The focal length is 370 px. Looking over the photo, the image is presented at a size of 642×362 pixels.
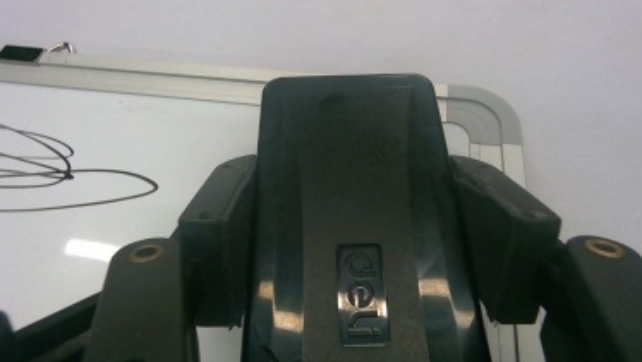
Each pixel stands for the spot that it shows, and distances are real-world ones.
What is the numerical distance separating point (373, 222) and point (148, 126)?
0.101 meters

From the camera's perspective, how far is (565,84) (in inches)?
6.06

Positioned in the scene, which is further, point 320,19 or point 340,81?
point 320,19

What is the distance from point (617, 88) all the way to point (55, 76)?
0.232m

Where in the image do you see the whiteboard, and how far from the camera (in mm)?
[122,223], 122 mm

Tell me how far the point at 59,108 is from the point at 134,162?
0.147 feet

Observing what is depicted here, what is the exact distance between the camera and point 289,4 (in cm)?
18.8

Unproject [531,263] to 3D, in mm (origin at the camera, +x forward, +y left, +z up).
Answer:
(70, -40, -16)

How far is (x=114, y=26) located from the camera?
18.5 centimetres

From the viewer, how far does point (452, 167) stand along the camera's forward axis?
3.68 inches

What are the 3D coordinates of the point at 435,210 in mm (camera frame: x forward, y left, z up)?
(84, -26, -7)

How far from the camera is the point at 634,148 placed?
137 millimetres

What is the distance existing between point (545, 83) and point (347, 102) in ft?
0.345

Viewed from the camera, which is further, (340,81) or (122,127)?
(122,127)

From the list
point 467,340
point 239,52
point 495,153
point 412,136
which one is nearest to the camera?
point 467,340

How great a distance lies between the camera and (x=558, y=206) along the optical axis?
0.413 ft

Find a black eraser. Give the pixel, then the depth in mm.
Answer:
[349,196], 85 mm

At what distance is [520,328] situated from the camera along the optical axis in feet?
0.311

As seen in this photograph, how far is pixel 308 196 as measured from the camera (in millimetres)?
86
